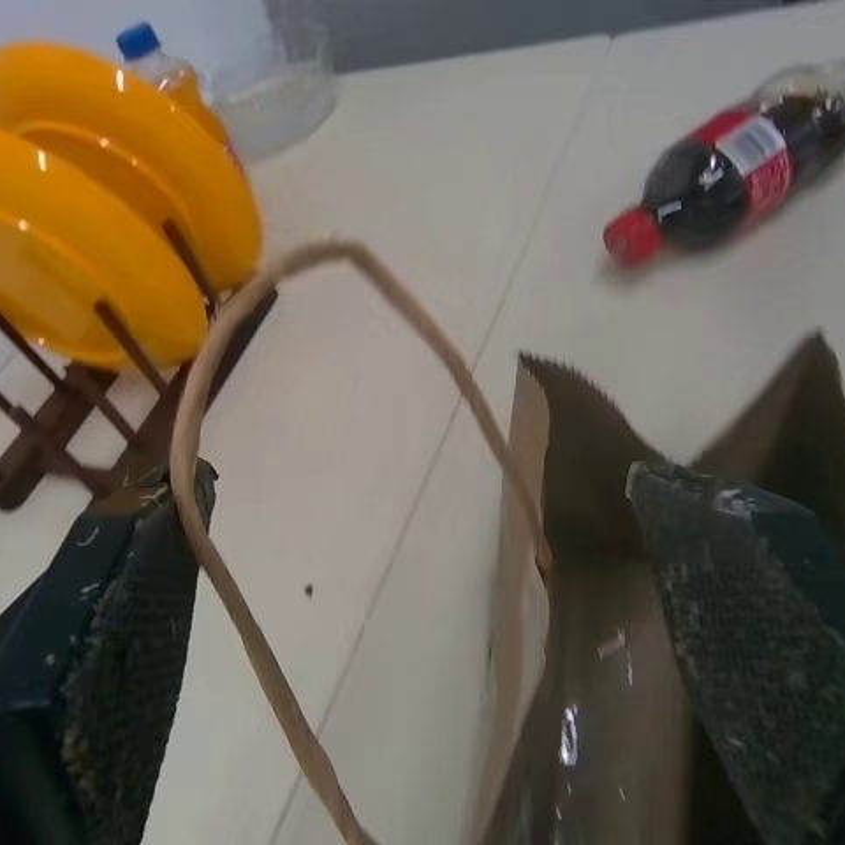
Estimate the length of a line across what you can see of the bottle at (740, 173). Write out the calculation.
Real size ≈ 5.8 cm
Endpoints: (706, 124), (769, 214)
Apparent size = √((769 − 706)² + (214 − 124)²) = 110 px
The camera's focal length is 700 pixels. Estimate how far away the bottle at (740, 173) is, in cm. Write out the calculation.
Distance from the camera = focal length × real size ÷ apparent size = 700 × 5.8 ÷ 110 = 36.9 cm
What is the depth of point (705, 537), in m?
0.08
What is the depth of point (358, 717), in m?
0.28
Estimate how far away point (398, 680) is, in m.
0.28
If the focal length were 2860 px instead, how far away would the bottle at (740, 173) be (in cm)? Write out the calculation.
Distance from the camera = focal length × real size ÷ apparent size = 2860 × 5.8 ÷ 110 = 150.8 cm
